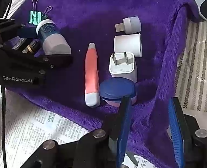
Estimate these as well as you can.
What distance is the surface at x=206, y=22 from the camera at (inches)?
Roughly 8.0 inches.

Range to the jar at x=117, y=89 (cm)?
Roughly 15.7 centimeters.

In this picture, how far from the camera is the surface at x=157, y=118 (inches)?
Roughly 5.4 inches.

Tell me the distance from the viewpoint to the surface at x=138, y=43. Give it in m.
Roughly 0.182 meters.

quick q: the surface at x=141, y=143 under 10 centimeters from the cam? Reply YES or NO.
NO.

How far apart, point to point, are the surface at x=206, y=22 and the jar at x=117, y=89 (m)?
Roughly 0.179 meters.

